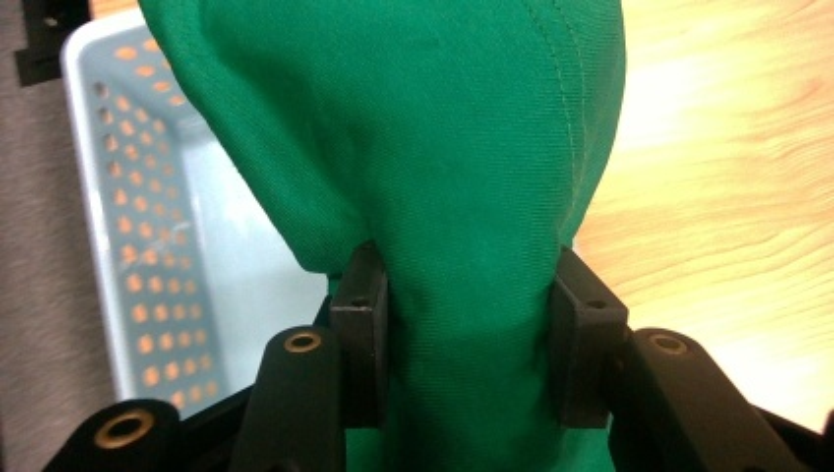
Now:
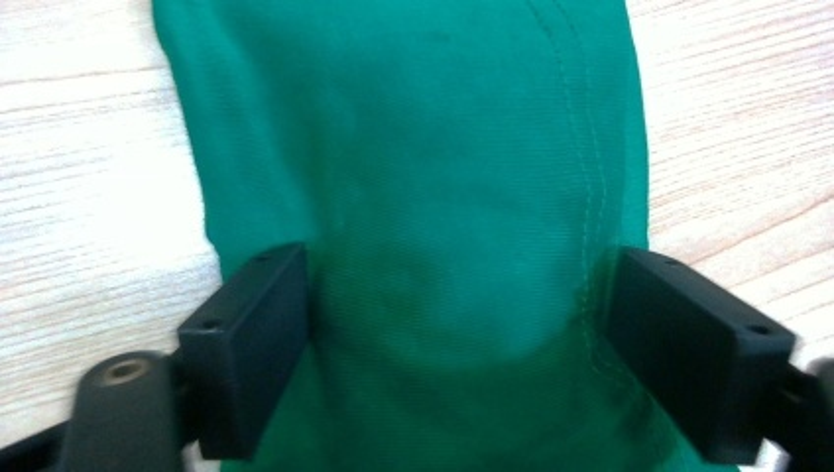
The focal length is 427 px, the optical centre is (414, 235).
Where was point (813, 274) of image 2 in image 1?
out of view
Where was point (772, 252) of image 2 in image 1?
out of view
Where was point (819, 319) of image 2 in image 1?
out of view
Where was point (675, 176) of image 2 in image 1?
out of view
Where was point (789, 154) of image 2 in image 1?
out of view
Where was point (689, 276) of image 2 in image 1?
on the gripper
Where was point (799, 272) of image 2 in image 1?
out of view
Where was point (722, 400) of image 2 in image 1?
on the gripper
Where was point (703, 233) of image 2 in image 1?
out of view
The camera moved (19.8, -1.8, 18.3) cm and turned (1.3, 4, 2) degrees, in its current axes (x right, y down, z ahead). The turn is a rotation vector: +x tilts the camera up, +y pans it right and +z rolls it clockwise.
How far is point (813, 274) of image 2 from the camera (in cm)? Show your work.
In image 1: out of view, so can't triangulate
Depth by eye ≈ 11.8 cm
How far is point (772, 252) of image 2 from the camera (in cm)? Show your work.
In image 1: out of view, so can't triangulate
Depth by eye ≈ 11.9 cm
